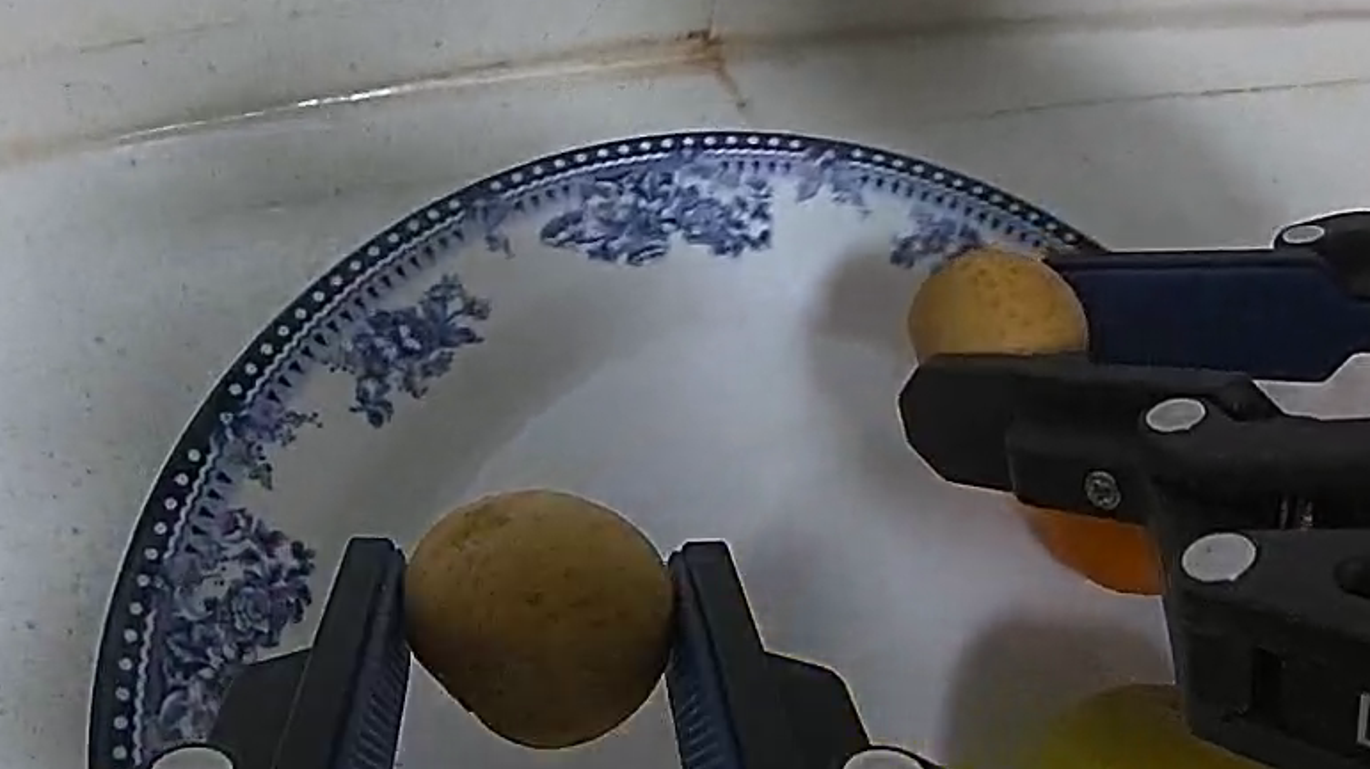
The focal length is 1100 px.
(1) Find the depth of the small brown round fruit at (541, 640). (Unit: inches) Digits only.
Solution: 3.9
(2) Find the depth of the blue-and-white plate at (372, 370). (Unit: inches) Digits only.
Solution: 6.9
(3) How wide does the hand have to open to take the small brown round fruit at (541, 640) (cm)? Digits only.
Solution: 2.8
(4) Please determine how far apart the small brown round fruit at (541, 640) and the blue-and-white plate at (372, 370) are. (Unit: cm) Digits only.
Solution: 8.2
